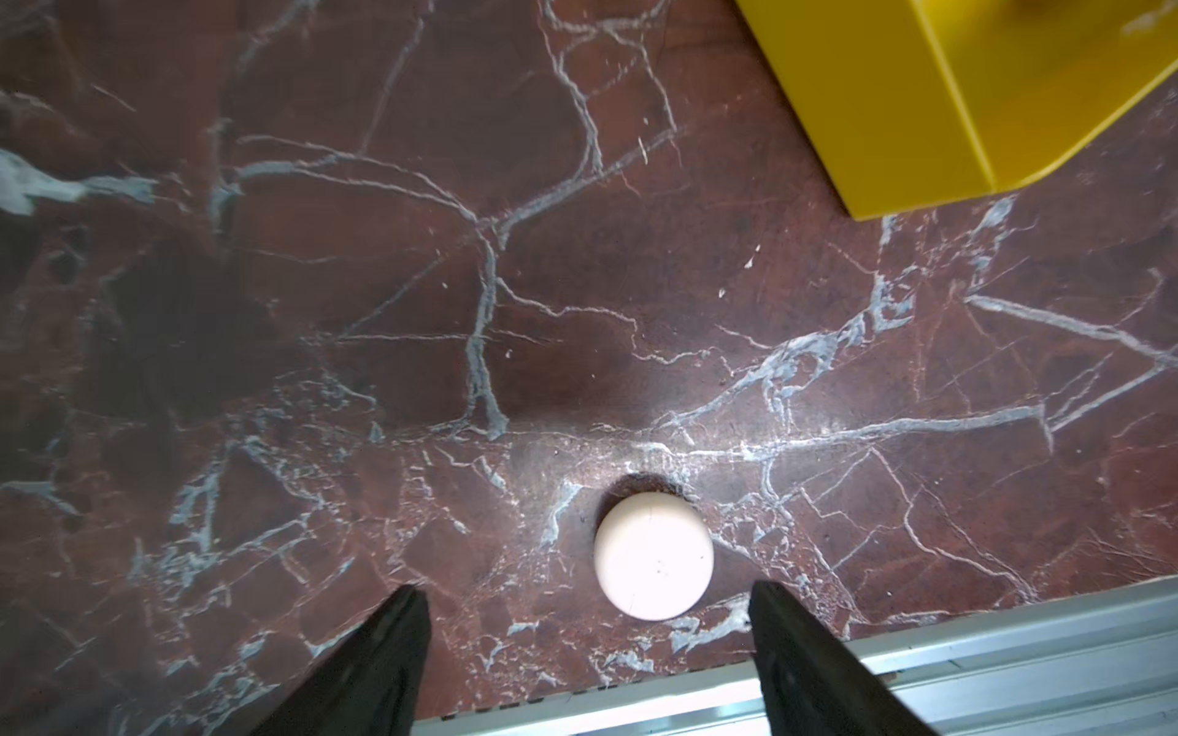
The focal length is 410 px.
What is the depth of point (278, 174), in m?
0.16
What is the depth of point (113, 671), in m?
0.19
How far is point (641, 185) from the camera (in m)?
0.16
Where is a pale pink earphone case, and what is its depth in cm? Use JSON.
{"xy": [653, 555], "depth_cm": 16.3}
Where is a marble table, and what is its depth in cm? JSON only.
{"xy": [383, 319], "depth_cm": 16.8}
